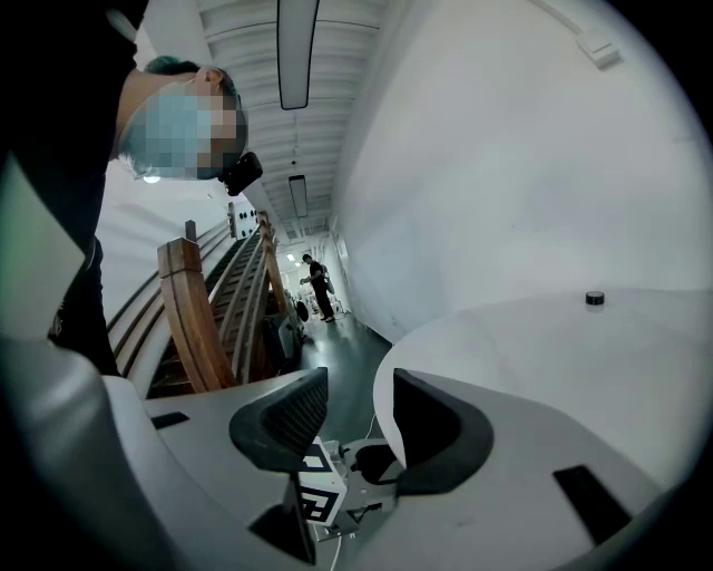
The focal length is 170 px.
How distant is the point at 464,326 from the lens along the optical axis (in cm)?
37.9

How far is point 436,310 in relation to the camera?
986 mm

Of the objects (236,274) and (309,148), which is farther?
(309,148)

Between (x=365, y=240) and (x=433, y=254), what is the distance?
107.9 cm

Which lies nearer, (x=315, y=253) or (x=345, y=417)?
(x=345, y=417)

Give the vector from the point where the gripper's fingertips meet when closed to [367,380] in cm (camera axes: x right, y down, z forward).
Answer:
(7.5, 81.0, 131.2)

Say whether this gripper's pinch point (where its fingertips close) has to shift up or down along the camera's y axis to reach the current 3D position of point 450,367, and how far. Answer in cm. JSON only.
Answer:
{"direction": "down", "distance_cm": 8.4}

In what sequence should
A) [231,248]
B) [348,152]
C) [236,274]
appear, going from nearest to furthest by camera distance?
[236,274] → [348,152] → [231,248]

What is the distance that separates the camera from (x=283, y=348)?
1859 millimetres

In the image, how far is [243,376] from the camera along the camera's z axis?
0.950m

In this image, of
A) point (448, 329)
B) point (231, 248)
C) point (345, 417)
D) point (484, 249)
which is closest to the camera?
point (448, 329)

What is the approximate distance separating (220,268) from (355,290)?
2.762 meters

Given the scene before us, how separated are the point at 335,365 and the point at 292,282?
2922mm

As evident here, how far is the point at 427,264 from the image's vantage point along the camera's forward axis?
38.27 inches

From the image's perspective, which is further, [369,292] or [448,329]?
[369,292]

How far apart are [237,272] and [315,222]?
2.952 meters

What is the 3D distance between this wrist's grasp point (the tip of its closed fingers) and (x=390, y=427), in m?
0.145

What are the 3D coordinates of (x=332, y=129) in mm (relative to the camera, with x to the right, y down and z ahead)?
(-303, -1749, 1475)

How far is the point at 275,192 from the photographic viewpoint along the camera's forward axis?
231.8 centimetres

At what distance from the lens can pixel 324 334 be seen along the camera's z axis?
315.7 cm

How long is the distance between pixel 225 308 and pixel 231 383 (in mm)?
586

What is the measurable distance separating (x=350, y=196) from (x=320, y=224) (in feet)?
7.740

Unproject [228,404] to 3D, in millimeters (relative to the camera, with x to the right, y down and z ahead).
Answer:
(-56, 51, 53)

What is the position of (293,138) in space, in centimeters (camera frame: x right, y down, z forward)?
(-73.2, -163.4, 144.5)

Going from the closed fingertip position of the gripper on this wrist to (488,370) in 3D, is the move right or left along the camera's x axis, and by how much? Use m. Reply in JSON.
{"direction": "right", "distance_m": 0.205}

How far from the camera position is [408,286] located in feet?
4.100

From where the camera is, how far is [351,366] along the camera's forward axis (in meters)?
1.755
